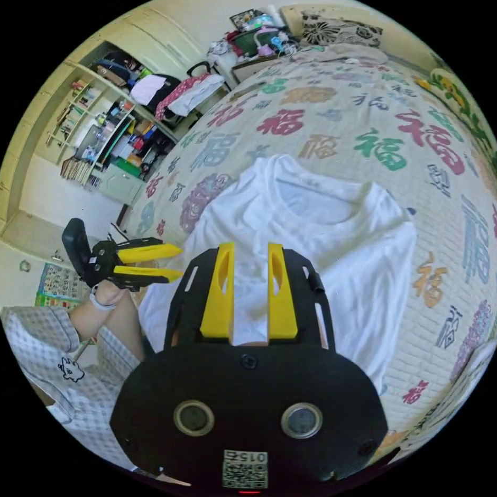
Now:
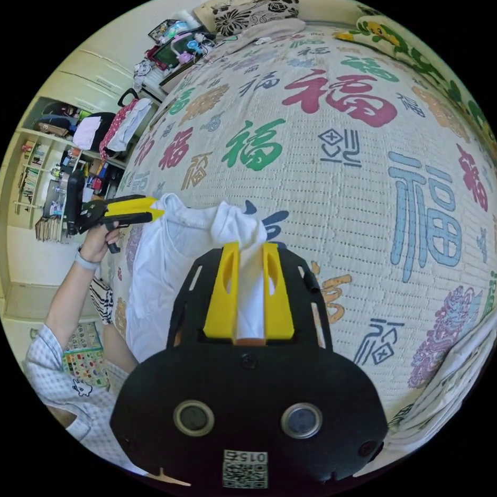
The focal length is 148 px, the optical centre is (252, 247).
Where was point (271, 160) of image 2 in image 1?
[400, 167]
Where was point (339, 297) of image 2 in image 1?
[440, 283]
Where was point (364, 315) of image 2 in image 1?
[448, 302]
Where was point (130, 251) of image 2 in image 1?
[192, 204]
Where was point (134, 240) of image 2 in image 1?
[205, 193]
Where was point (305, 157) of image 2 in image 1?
[421, 177]
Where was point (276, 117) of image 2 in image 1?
[396, 137]
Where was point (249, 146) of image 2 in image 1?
[380, 148]
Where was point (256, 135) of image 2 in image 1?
[384, 143]
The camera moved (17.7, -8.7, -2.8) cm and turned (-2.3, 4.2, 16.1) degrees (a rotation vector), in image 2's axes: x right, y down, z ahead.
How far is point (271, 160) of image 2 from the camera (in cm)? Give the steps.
Match in image 1: (400, 167)
Lens distortion: too large to triangulate
Estimated depth ≈ 20.0 cm
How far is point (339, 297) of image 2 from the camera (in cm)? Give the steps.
Match in image 1: (440, 283)
Lens distortion: too large to triangulate
Estimated depth ≈ 15.1 cm
